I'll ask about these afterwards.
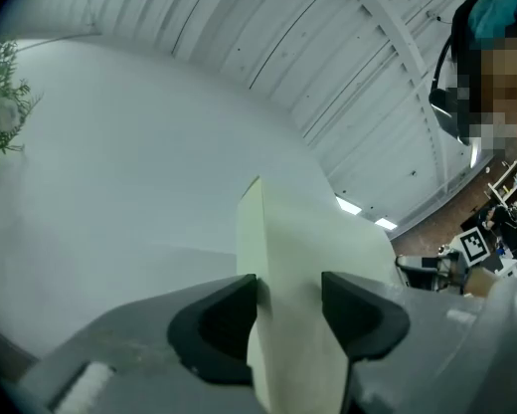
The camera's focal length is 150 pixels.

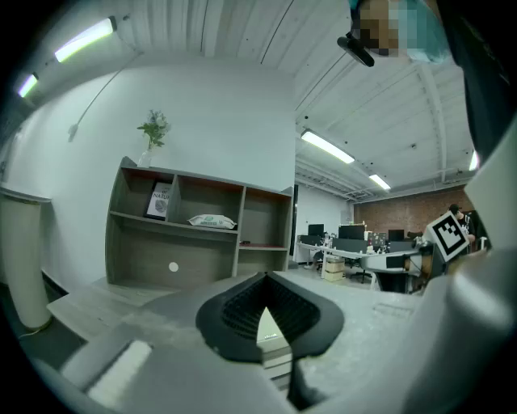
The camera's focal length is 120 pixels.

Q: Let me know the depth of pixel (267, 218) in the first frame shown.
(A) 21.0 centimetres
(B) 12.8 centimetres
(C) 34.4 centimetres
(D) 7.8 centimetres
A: B
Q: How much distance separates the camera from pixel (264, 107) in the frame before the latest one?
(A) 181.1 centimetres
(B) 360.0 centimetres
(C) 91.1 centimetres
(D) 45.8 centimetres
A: C
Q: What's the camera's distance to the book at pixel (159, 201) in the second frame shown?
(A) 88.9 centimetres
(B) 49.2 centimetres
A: B
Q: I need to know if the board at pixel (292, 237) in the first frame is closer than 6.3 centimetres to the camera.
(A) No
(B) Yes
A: A
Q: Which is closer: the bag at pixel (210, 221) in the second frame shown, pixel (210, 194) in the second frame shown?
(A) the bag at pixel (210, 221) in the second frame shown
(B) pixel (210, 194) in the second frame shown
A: A
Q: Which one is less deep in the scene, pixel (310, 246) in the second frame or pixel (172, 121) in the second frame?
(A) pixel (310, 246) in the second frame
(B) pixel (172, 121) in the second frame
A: B
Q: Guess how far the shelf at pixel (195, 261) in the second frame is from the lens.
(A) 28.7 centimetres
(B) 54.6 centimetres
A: B
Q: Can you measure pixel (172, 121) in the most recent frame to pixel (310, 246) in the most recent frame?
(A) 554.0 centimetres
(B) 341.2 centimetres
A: B
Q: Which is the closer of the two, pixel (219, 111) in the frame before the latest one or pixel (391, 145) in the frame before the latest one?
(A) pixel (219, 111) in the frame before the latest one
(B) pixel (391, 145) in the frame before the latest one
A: A
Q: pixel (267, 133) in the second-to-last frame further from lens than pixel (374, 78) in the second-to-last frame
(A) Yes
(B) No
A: B
